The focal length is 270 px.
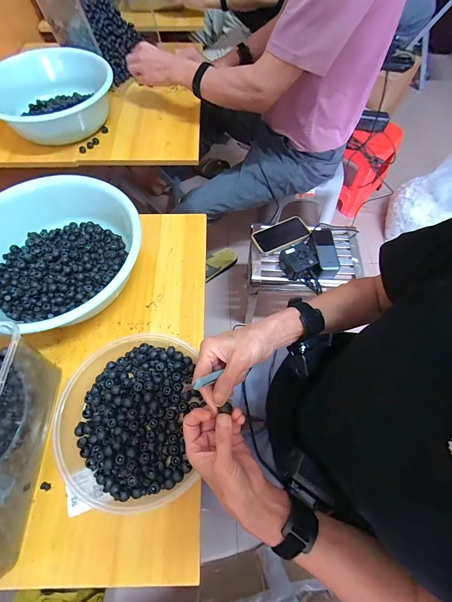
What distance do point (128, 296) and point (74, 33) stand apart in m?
0.794

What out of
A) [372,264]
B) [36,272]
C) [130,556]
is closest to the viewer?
[130,556]

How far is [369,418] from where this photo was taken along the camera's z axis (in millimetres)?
347

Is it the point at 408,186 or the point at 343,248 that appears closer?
the point at 343,248

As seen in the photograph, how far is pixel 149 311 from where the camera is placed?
49.5 centimetres

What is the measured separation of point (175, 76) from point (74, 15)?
0.335 m

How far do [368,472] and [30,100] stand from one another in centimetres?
107.6

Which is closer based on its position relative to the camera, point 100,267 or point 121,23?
point 100,267

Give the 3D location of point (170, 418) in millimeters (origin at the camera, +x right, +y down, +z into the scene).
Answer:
(-83, 176, 406)

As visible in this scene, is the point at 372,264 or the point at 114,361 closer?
the point at 114,361

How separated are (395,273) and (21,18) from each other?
1.398m

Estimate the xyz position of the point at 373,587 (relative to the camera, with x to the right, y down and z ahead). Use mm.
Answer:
(144, 279, 265)

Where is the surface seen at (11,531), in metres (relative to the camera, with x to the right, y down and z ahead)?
(-0.254, 0.273, 0.323)

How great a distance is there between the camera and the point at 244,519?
284 millimetres

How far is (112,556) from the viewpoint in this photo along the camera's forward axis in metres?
0.358

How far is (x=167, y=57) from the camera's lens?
65.9 centimetres

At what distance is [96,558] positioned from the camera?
35.6 cm

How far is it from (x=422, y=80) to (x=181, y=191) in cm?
171.2

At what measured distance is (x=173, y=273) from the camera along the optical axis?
1.750 feet

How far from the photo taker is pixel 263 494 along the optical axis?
300mm

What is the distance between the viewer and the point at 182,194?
1303 mm

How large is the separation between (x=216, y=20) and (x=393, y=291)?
1.484 meters

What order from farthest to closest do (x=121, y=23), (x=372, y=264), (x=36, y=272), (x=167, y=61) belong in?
(x=372, y=264)
(x=121, y=23)
(x=167, y=61)
(x=36, y=272)
